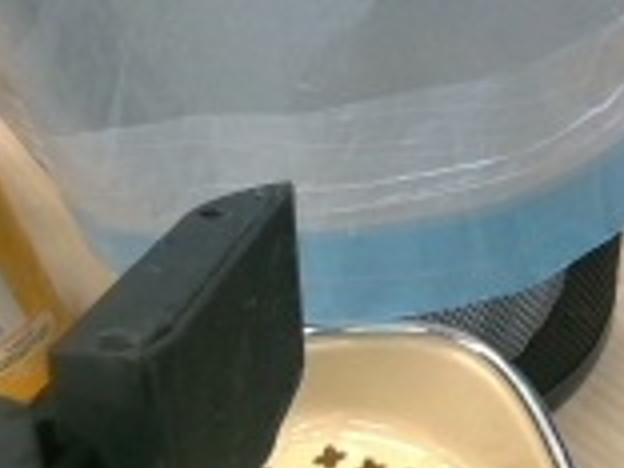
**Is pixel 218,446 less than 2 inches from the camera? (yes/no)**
No

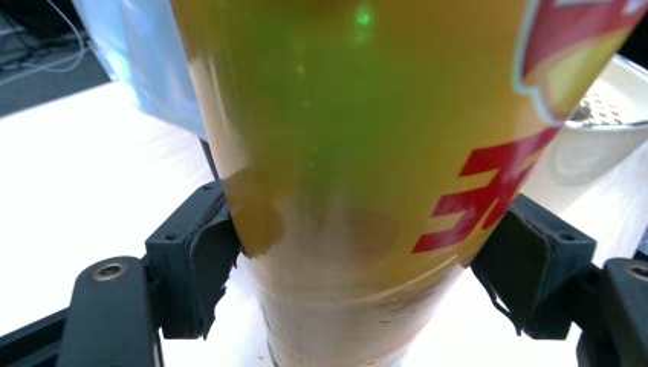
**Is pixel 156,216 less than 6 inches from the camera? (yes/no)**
No

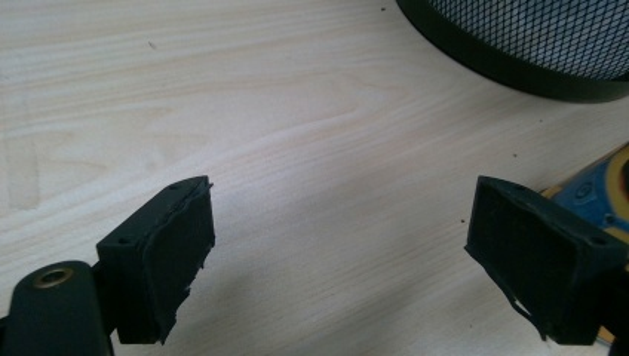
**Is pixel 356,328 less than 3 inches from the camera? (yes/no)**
No

